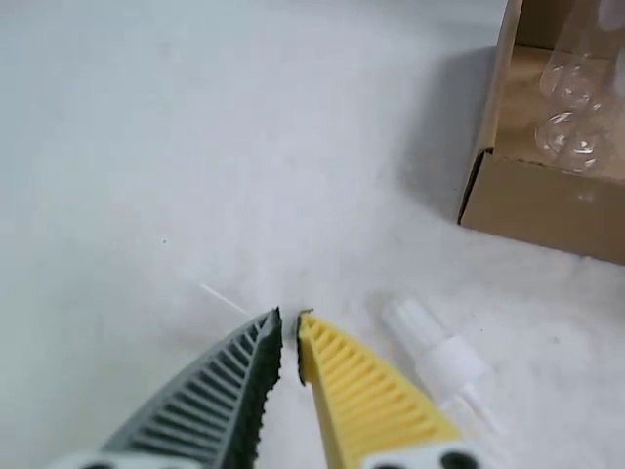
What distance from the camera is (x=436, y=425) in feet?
0.286

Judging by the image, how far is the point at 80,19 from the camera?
1.122 ft

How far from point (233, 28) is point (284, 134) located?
11.6 centimetres

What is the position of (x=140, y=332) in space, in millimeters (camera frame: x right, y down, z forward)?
(-78, 43, 200)

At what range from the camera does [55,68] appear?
0.311 metres

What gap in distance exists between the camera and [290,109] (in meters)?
0.270

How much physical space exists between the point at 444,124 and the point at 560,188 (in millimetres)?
91

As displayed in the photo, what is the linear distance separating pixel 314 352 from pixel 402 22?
274 millimetres

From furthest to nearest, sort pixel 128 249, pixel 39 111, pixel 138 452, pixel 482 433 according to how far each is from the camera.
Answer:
1. pixel 39 111
2. pixel 128 249
3. pixel 482 433
4. pixel 138 452

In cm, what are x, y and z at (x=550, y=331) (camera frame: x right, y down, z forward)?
(10.1, 4.0, 18.9)

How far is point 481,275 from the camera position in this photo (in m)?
0.204

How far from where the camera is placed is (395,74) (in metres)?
0.282

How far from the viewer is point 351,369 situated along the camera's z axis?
4.15 inches

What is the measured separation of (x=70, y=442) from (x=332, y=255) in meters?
0.134

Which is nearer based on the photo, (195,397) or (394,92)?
(195,397)

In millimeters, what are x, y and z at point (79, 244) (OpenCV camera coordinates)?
(-120, 4, 228)

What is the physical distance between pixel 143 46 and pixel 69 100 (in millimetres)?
65

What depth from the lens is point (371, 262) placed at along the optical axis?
0.689ft

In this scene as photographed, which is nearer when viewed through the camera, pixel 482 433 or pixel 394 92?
pixel 482 433

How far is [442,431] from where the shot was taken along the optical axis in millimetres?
85

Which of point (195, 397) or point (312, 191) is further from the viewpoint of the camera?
point (312, 191)

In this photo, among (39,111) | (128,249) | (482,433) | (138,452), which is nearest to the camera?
(138,452)

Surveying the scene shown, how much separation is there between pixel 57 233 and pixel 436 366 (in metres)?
0.201
